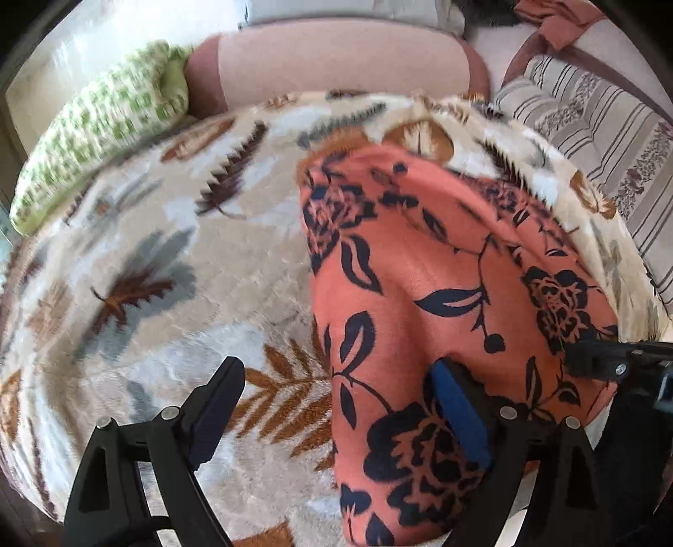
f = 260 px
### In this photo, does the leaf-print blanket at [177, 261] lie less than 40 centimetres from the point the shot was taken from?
yes

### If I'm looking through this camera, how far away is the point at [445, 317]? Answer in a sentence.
It's 10.9 centimetres away.

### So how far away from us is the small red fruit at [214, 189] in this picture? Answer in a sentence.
I can't spot any small red fruit.

